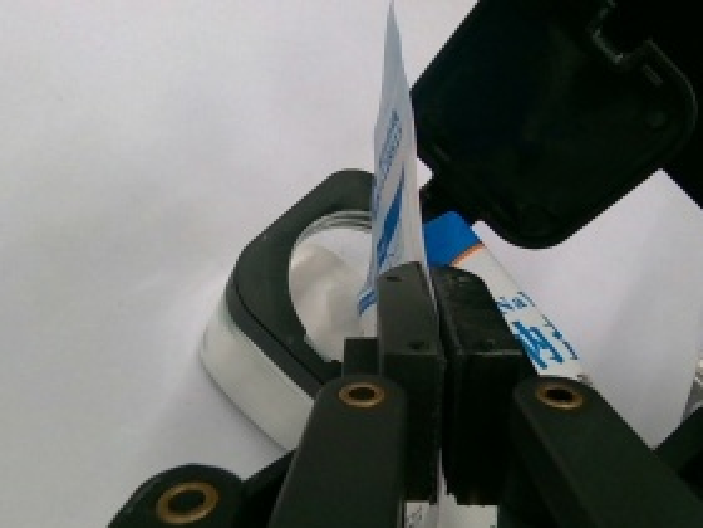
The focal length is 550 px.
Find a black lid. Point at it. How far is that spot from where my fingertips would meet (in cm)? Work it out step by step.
Where the fingertips would meet: pixel (420, 311), depth: about 11.2 cm
Black lid: pixel (553, 114), depth: about 16.7 cm
Forward = object depth - fingertip depth = 16.7 - 11.2 = 5.5 cm
Right of the fingertips: about 4.6 cm
Down from the fingertips: about -6.0 cm
Distance = sqrt(forward^2 + right^2 + down^2) = sqrt(5.5^2 + 4.6^2 + (-6.0)^2) = 9.3 cm
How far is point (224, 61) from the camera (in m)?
0.289
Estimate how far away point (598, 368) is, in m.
0.315
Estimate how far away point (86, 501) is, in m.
0.191
